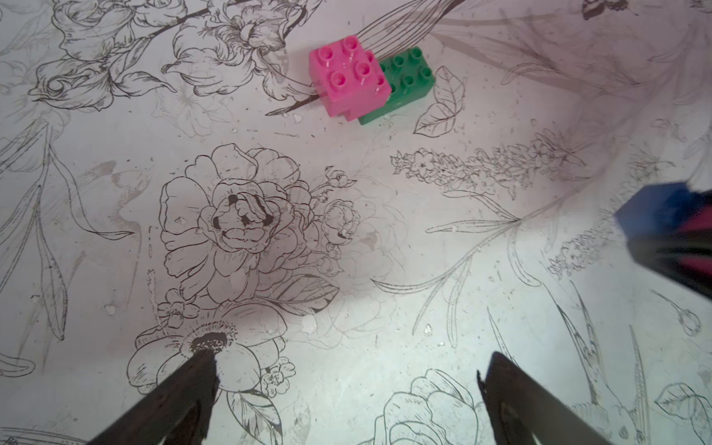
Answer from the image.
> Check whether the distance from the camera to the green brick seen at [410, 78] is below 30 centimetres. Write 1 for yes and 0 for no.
1
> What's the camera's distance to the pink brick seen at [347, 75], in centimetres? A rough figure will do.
16 centimetres, roughly.
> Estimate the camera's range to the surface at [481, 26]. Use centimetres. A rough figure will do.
The depth is 24 centimetres.
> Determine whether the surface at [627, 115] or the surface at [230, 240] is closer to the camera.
the surface at [230, 240]
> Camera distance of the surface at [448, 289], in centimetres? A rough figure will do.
Maybe 21 centimetres.
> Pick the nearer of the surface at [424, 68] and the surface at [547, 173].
The surface at [424, 68] is the nearer one.
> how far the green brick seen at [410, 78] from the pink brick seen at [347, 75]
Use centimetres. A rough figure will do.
Roughly 7 centimetres.
